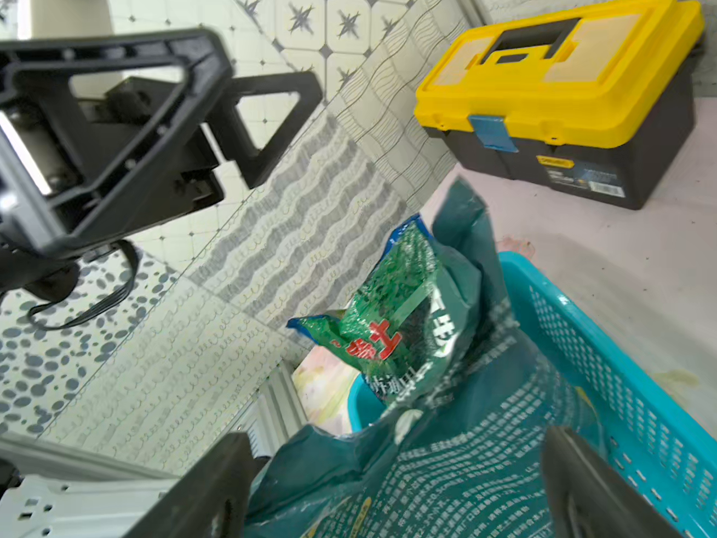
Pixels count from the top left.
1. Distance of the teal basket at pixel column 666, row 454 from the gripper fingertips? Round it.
Estimated at 12 inches.
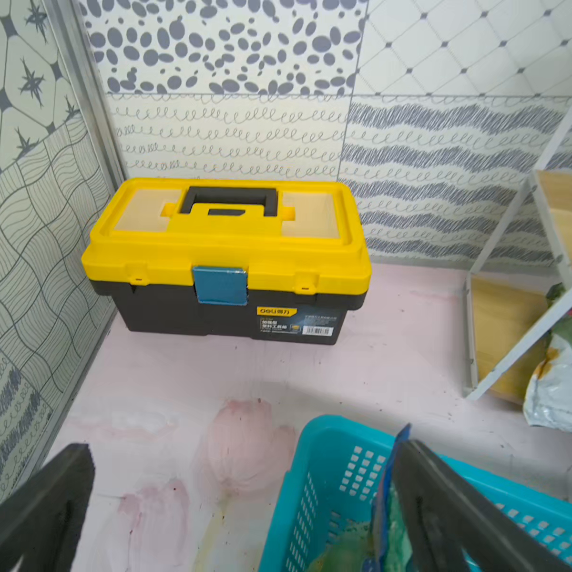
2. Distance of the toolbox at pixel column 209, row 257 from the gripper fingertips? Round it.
Estimated at 12 inches.
